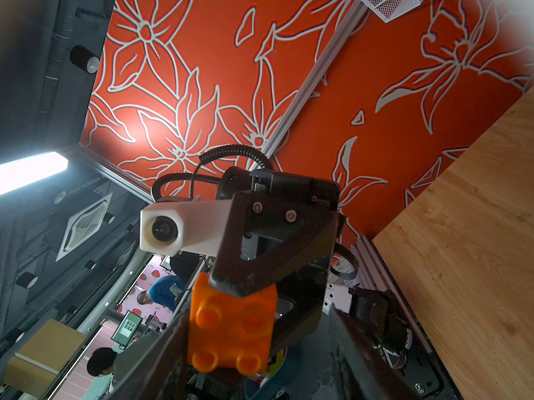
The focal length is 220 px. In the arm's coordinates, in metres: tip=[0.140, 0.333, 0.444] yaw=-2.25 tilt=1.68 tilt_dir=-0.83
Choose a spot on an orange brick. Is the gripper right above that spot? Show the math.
Orange brick: pixel (232, 322)
Where the gripper would land: (261, 322)
Offset right in the image ≈ 0.001 m
Offset up in the image ≈ -0.009 m
Image right, in the arm's axes = (cos(yaw), sin(yaw)) = (cos(-2.25), sin(-2.25)) = (-0.628, -0.778)
Image up, in the arm's axes = (-sin(yaw), cos(yaw)) = (0.778, -0.628)
Move = offset right × image right + offset up × image up = 0.001 × (-0.628, -0.778) + (-0.009) × (0.778, -0.628) = (-0.008, 0.005) m
Goal = tip + move = (0.140, 0.333) + (-0.008, 0.005) = (0.132, 0.338) m
Distance to move = √((-0.008)² + 0.005²) = 0.009 m
Lined up (within 0.02 m)? 0.009 < 0.02, so yes
